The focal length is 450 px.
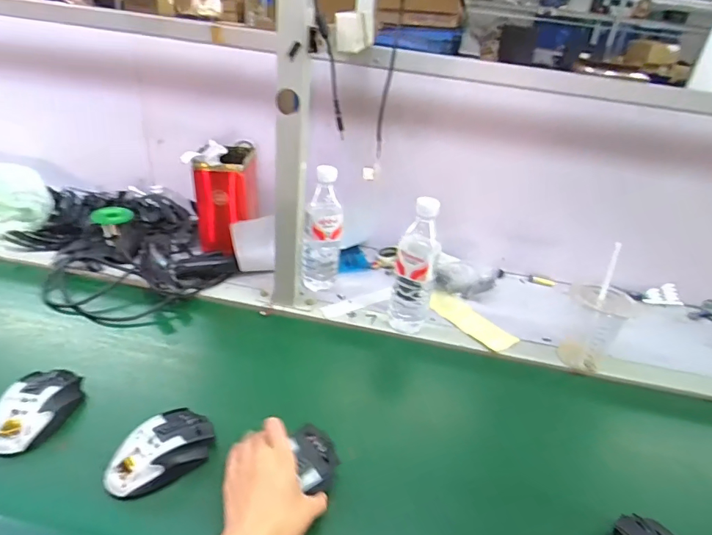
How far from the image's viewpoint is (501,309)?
2.827 ft

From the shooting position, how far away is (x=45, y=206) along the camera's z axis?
2.942 feet

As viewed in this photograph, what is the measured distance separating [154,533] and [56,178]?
0.949 m

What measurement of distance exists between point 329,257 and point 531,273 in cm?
43.8

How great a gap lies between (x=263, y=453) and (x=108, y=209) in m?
0.672

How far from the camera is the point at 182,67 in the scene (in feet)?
2.944

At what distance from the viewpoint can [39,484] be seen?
0.478m

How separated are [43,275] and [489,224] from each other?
0.881m

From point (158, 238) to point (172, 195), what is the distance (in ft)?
0.556

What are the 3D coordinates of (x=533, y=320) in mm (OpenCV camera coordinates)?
(320, 95, 811)

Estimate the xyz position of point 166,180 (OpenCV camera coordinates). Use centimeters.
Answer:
(-43.1, -19.8, 102.4)

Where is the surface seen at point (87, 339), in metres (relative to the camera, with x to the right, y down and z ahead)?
(-0.402, 0.107, 0.672)

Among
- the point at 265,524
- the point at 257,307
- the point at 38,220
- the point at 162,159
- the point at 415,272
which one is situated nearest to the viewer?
the point at 265,524

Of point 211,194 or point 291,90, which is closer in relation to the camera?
point 291,90

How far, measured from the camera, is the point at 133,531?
0.441 meters

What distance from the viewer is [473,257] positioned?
1091 mm

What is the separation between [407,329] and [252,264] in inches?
11.91

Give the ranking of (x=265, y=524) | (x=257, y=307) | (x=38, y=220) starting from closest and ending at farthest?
(x=265, y=524)
(x=257, y=307)
(x=38, y=220)

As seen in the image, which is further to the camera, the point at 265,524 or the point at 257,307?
the point at 257,307

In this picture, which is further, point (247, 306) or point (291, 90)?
point (247, 306)

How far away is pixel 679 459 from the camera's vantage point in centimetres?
67.8

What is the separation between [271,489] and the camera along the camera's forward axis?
0.413m

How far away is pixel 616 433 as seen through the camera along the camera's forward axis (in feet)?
2.261
